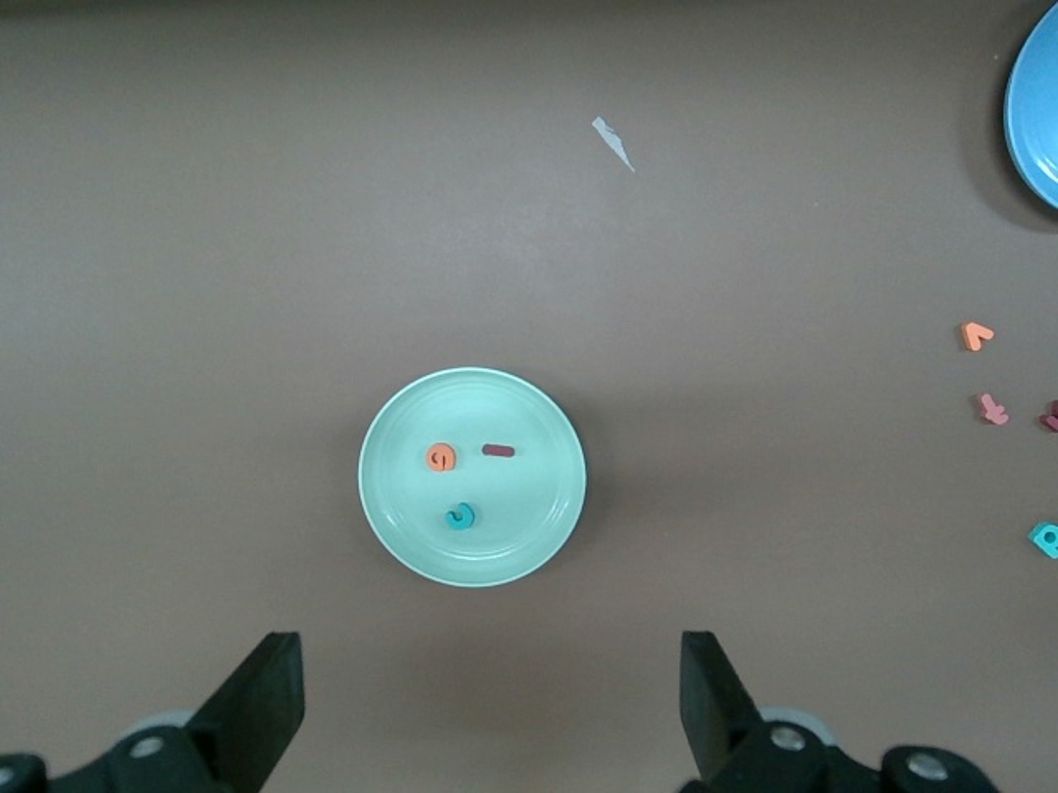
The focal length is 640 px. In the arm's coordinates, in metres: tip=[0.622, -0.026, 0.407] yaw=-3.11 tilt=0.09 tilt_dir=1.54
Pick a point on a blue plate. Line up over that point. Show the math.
Blue plate: at (523, 496)
Going straight down, the gripper lands at: (525, 393)
Error right in the image ≈ -0.004 m
Error up in the image ≈ -0.096 m
Image right, in the arm's axes = (cos(yaw), sin(yaw)) = (cos(-3.11), sin(-3.11)) = (-1.000, -0.032)
Image up, in the arm's axes = (-sin(yaw), cos(yaw)) = (0.032, -1.000)
Move = error right × image right + error up × image up = -0.004 × (-1.000, -0.032) + (-0.096) × (0.032, -1.000) = (0.001, 0.096) m
Target = tip + move = (0.622, -0.026) + (0.001, 0.096) = (0.623, 0.070) m
Length of the move = √(0.001² + 0.096²) = 0.096 m
Lined up already (within 0.02 m)? 0.096 ≥ 0.02, so no
